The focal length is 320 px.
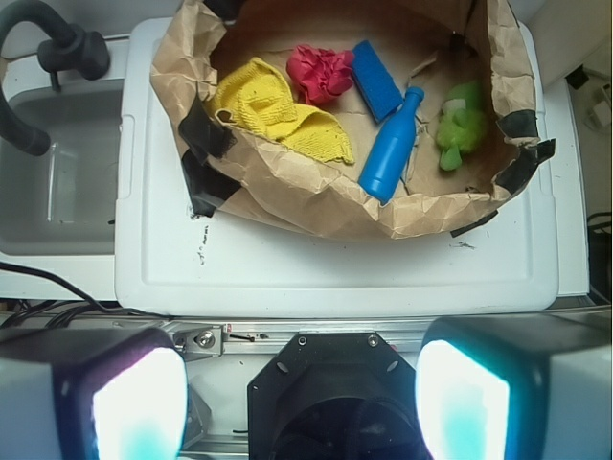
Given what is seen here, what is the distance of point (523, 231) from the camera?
273mm

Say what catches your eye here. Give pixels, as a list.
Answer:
- smooth white plastic lid [326,273]

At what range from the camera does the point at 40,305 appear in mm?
292

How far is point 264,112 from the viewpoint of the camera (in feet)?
0.891

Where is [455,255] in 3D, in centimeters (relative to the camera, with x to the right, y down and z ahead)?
(14.4, 1.8, 27.2)

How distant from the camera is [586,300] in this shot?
0.887 feet

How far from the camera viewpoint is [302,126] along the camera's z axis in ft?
0.917

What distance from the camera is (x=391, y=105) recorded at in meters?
0.278

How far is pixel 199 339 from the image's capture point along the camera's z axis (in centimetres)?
27.3

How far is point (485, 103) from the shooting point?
256mm

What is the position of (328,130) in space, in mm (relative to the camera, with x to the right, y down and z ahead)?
(34, -95, 288)

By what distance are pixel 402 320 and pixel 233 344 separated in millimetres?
148

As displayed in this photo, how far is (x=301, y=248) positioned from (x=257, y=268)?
1.65 inches

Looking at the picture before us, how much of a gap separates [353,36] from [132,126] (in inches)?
8.96
